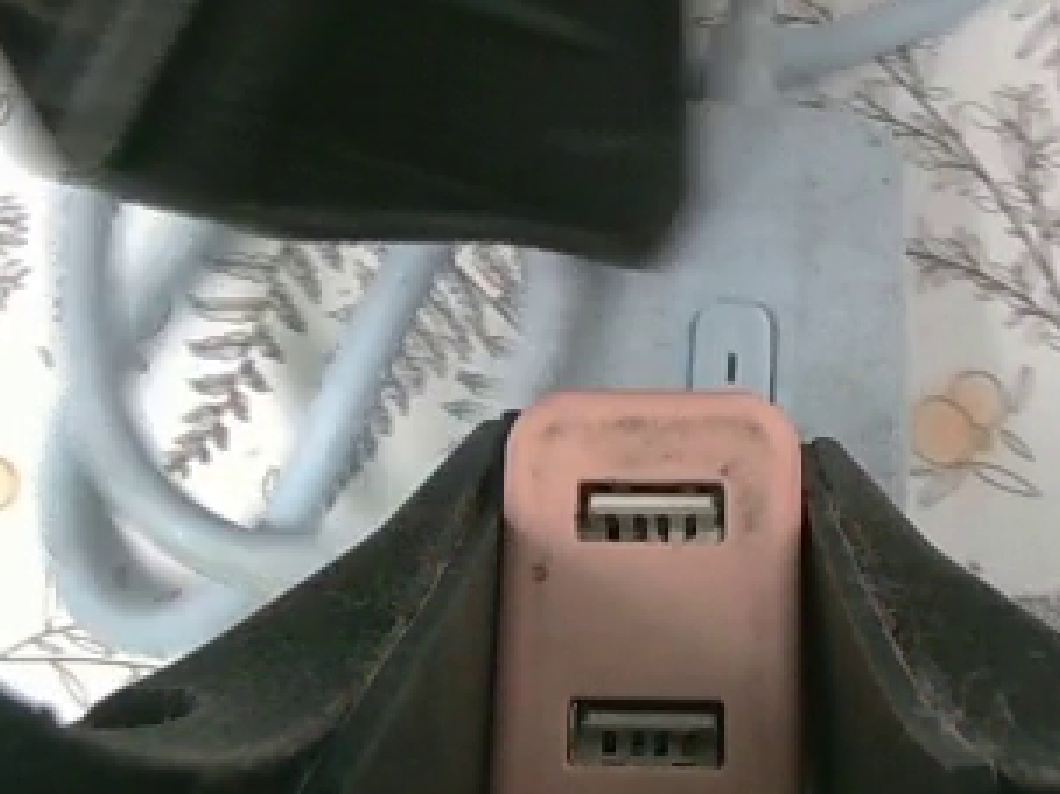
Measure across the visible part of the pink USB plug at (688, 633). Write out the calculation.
True size ≈ 2.5 cm
Edge pixels: (498, 633), (799, 633)
Size in pixels = 799 - 498 = 301 px
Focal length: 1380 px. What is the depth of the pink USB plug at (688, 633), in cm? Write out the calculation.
Distance = focal length * true size / size in pixels = 1380 * 2.5 / 301 = 11.5 cm
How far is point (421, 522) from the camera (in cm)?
11.4
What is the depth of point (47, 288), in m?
0.206
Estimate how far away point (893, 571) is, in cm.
10.3
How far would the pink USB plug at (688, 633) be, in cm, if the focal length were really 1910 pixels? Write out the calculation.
Distance = focal length * true size / size in pixels = 1910 * 2.5 / 301 = 15.9 cm
